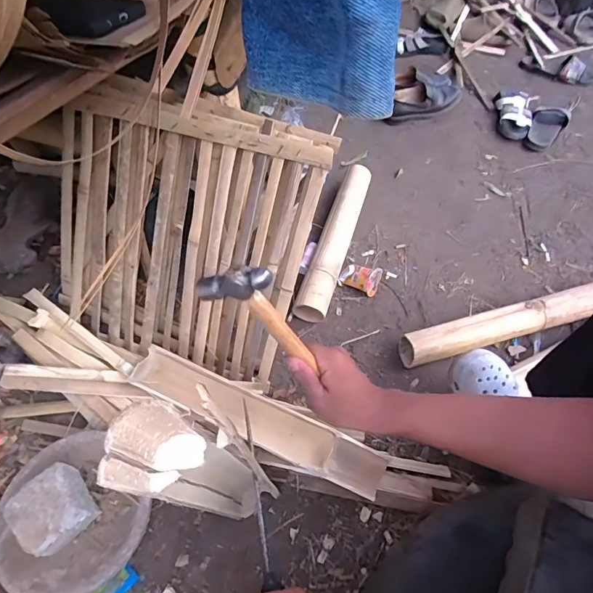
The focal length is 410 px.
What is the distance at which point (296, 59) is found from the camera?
199 millimetres

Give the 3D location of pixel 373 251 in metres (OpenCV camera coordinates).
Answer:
(0.202, -0.118, 1.063)

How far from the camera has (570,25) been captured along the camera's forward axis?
5.542 feet

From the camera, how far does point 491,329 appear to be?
864 millimetres

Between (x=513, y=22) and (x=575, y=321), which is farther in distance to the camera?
(x=513, y=22)

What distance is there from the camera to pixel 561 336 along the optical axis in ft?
2.981

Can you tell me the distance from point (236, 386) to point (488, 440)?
1.632 feet

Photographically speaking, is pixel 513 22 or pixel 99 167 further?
pixel 513 22

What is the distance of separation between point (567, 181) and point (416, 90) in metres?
0.543

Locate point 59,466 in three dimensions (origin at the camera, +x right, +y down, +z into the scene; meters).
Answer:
(-0.389, 0.279, 0.678)

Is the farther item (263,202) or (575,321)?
(575,321)

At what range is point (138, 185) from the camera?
2.563 feet

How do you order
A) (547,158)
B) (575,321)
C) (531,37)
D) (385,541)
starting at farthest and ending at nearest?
(531,37)
(547,158)
(575,321)
(385,541)

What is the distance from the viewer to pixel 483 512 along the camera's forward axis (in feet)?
1.729

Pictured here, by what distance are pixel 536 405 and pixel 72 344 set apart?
845mm

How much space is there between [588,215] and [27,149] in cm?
158.9

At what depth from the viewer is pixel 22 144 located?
1161mm

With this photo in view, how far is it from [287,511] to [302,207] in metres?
0.541

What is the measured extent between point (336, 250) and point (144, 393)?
531 mm

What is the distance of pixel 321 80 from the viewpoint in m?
0.190

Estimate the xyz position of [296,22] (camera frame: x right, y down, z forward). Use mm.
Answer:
(0, -126, 186)

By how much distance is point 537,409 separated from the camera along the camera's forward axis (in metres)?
0.404

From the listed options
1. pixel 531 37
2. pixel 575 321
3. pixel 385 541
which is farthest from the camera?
pixel 531 37
